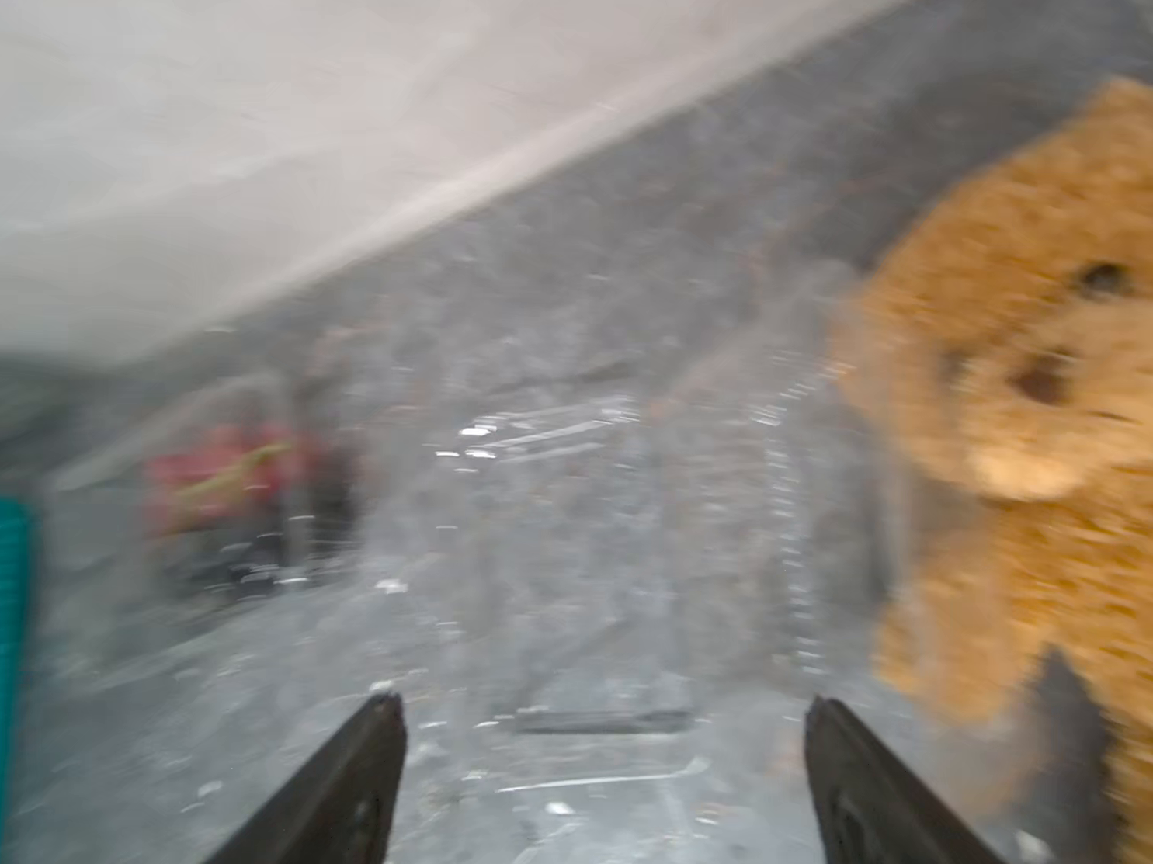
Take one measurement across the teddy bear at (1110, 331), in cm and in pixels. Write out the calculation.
Real size ≈ 25.2 cm
Endpoints: (1110, 82), (1110, 789)
Size in pixels = 789 − 82 = 707 px
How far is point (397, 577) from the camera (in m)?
0.314
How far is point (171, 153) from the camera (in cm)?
27.5
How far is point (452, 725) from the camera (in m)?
0.289
